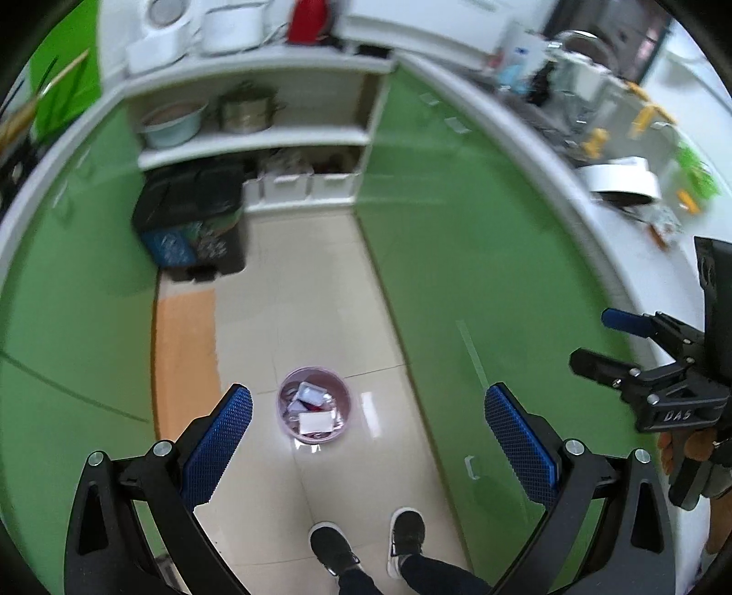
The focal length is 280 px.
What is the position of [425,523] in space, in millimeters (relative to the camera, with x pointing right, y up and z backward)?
(194, -748, -758)

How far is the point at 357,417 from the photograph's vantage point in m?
0.91

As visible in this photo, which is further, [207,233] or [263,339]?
[263,339]

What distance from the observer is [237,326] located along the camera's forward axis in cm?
96.2

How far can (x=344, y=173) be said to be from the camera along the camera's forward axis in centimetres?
119.6

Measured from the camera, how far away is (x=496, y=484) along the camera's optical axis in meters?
0.56

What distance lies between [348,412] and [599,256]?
2.313ft

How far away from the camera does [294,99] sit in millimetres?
951

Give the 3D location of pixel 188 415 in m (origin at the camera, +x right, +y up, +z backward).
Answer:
(-0.620, -0.363, -0.768)

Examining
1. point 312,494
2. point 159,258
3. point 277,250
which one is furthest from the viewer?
point 277,250

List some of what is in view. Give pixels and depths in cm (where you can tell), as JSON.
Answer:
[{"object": "orange mat", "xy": [185, 347], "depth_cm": 87.1}, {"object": "black pedal bin", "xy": [192, 219], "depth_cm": 71.9}, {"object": "small pink waste bin", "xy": [314, 404], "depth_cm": 85.5}, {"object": "cluttered white counter", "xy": [628, 224]}]

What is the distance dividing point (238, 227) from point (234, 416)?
0.95 m

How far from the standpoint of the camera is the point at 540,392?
431mm

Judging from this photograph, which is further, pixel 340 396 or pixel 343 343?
pixel 343 343

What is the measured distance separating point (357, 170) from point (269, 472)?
48.94 inches

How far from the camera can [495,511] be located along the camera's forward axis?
0.56 m

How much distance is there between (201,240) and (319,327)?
0.54 meters

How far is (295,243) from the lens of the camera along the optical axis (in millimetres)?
1196
